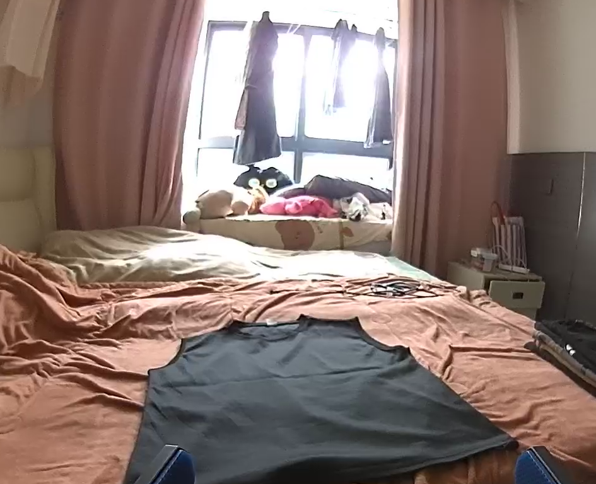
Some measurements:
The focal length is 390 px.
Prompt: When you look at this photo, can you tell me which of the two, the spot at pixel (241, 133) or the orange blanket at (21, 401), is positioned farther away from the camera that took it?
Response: spot at pixel (241, 133)

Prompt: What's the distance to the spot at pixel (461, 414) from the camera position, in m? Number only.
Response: 0.50

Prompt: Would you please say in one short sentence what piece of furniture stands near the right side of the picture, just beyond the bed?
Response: It is a small bedside cabinet with a drawer.

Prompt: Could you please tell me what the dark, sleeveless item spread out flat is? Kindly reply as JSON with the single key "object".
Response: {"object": "sleeveless top"}

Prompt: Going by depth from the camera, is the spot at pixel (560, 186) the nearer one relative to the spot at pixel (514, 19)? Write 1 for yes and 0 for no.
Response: 1

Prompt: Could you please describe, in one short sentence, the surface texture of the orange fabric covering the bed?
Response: The orange fabric looks soft and wrinkled, with many folds.

